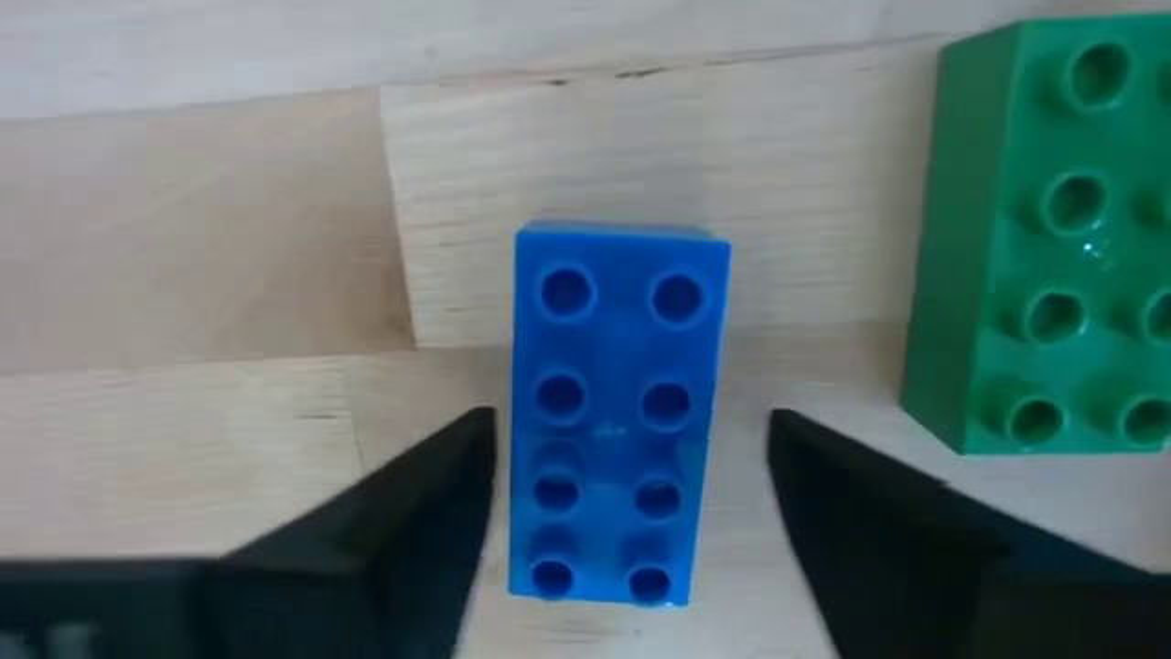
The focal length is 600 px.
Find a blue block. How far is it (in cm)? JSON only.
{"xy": [619, 367], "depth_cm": 8.8}
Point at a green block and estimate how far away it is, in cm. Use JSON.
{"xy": [1051, 238], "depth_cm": 8.3}
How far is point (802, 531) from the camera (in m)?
0.093
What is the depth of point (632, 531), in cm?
9.4
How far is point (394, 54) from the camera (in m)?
0.100
